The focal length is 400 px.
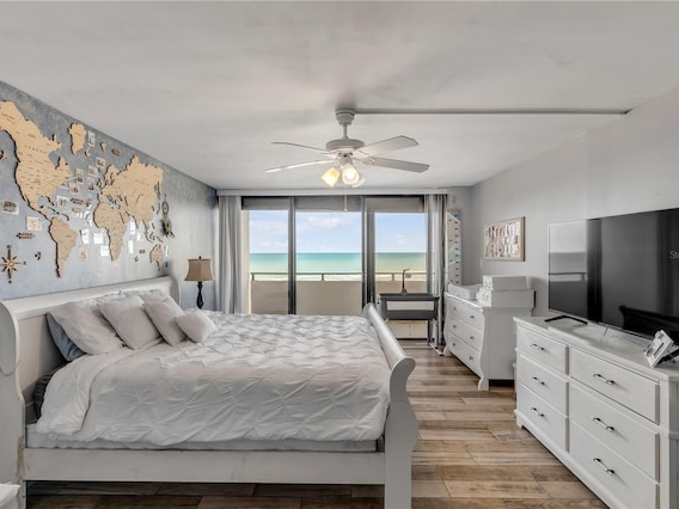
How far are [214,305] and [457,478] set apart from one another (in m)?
4.27

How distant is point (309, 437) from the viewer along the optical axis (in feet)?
7.09

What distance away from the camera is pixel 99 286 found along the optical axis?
3.09 meters

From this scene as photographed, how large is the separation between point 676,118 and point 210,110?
2877 mm

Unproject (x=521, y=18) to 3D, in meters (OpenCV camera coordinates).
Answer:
(0.74, -0.96, 1.64)

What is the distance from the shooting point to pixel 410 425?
215 centimetres

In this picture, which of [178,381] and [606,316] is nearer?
[178,381]

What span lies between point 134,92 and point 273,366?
184cm

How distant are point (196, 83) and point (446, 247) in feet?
15.0

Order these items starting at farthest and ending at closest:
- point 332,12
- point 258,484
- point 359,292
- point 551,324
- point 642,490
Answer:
point 359,292 → point 551,324 → point 258,484 → point 642,490 → point 332,12

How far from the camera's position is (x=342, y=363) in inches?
93.8

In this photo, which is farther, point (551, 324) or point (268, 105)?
point (551, 324)

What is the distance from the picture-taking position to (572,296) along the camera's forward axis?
3.06m

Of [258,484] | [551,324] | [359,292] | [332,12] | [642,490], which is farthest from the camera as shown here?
[359,292]

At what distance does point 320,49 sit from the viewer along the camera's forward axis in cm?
187

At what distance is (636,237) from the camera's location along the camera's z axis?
2.44m

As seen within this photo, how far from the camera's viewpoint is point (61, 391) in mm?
2179

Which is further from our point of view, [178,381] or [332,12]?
[178,381]

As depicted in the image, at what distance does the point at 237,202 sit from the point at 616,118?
4775 mm

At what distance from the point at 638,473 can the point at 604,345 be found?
2.25 ft

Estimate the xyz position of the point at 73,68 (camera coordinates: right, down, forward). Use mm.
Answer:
(-1392, -971, 2050)

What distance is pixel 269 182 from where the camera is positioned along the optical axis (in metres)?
5.42

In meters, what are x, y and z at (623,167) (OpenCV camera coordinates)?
(2.00, -0.61, 2.87)
